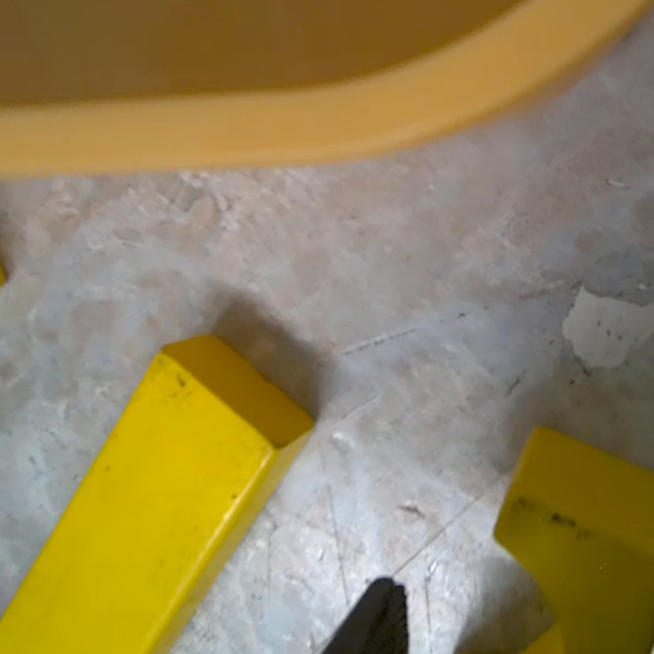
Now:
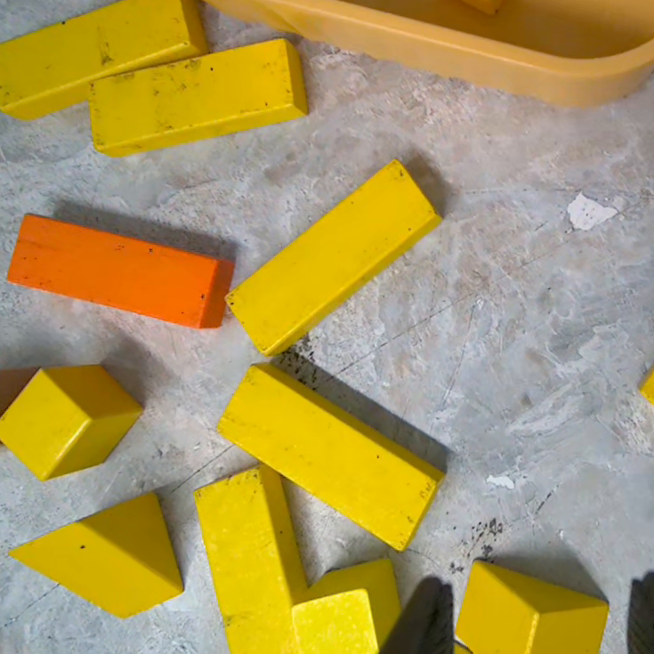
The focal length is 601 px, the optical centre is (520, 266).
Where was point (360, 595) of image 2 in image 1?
out of view
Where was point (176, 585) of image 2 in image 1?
out of view
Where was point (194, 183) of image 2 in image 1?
out of view
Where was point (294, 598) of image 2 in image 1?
out of view
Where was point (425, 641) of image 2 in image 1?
on the gripper
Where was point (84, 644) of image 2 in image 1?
out of view
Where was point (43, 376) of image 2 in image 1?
out of view
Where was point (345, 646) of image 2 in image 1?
out of view
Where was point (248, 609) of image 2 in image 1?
out of view
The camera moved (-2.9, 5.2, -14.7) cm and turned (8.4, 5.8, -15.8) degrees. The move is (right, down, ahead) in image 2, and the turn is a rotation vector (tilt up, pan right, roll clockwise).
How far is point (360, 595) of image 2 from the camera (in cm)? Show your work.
Match in image 1: out of view, so can't triangulate
Estimated depth ≈ 22.1 cm
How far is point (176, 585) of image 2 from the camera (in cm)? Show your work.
Match in image 1: out of view, so can't triangulate
Estimated depth ≈ 24.8 cm
